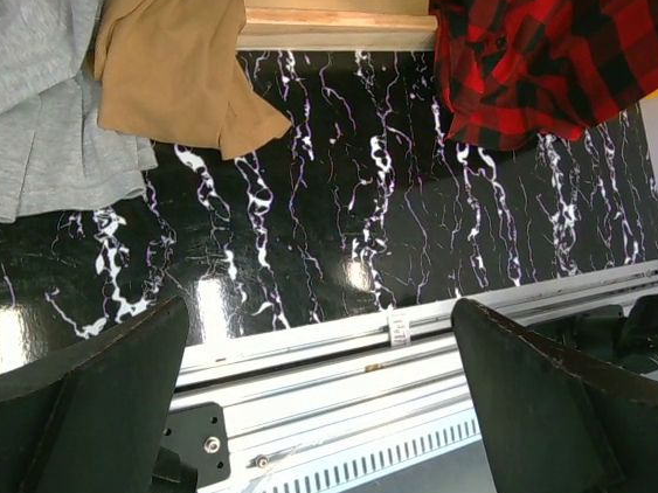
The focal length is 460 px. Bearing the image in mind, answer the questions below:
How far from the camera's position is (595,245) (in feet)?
2.268

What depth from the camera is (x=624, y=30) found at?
1.587ft

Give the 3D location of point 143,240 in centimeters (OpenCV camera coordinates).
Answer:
(-16.7, -0.6, 40.9)

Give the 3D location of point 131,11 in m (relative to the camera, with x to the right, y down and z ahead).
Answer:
(-0.156, -0.186, 0.359)

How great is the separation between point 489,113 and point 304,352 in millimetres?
404

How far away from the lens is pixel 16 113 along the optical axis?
0.368m

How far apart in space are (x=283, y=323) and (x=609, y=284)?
540mm

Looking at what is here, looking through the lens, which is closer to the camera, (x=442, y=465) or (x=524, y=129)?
(x=442, y=465)

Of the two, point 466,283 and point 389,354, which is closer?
point 389,354

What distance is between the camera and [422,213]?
553 mm

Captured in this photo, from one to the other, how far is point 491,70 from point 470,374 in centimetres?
53.8

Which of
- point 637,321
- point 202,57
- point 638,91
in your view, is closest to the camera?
point 202,57

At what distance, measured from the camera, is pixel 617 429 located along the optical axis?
2.75 inches

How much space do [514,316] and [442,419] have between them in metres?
0.177

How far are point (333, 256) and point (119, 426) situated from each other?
0.395m

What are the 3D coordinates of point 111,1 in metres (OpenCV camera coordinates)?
(-0.170, -0.191, 0.355)

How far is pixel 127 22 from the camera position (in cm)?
36.2

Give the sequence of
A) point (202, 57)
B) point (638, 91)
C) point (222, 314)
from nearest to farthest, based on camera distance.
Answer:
point (202, 57) < point (222, 314) < point (638, 91)

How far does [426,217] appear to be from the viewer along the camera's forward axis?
55.4 centimetres

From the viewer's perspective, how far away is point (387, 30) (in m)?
0.513

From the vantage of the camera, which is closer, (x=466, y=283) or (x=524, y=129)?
(x=466, y=283)

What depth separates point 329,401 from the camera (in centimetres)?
46.6

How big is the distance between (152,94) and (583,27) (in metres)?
0.482
